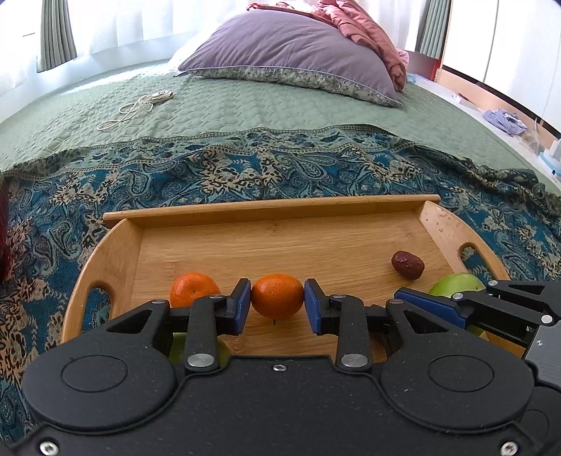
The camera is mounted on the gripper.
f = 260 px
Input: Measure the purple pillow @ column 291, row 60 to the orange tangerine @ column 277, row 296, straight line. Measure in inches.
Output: About 27.9in apart.
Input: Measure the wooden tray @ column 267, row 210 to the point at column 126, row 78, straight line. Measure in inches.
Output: About 40.4in apart.
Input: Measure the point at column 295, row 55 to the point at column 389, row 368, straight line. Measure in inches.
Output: About 30.4in apart.
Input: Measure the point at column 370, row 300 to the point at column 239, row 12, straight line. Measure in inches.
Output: About 38.9in apart.
